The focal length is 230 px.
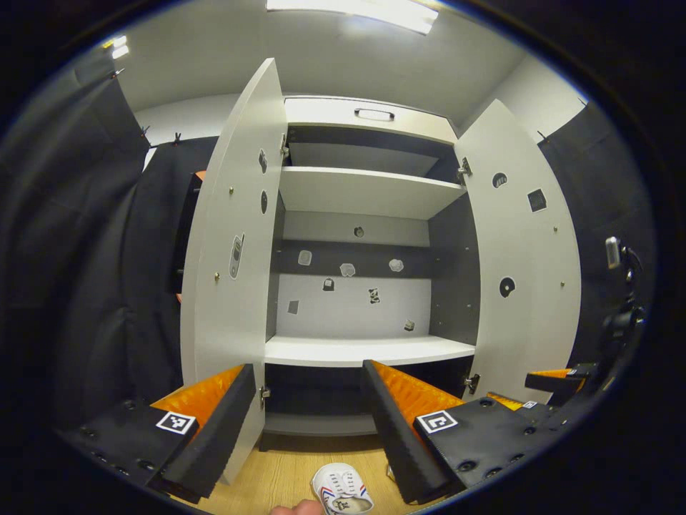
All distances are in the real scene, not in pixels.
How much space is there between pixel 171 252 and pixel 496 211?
1.146 metres

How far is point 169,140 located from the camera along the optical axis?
33.73 inches

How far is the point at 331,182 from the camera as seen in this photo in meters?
0.533

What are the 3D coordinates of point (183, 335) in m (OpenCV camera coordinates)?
(-0.112, 0.065, 0.126)

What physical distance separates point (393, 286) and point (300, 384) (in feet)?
1.506

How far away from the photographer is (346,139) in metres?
0.568

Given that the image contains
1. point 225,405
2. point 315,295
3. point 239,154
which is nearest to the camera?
point 225,405

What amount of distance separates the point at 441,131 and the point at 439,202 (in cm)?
24.4

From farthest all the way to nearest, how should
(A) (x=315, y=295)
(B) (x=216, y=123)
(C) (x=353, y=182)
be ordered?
(B) (x=216, y=123) > (A) (x=315, y=295) > (C) (x=353, y=182)

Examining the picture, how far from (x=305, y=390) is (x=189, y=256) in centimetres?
63.4

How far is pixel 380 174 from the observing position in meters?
0.504

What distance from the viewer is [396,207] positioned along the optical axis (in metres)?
0.665

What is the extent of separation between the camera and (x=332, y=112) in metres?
0.514

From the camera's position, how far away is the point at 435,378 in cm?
54.9

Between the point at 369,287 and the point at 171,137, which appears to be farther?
the point at 171,137

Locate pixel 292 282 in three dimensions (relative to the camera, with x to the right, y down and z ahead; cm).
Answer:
(-14.8, 8.3, 66.1)

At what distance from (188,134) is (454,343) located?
1.653 m

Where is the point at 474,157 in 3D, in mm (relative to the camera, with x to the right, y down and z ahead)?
(333, -271, 441)

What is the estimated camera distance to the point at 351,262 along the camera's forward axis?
0.693 metres

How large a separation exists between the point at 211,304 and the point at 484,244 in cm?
51.6

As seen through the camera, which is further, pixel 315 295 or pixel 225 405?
pixel 315 295

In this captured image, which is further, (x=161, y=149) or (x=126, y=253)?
(x=161, y=149)

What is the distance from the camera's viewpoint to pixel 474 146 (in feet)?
1.417
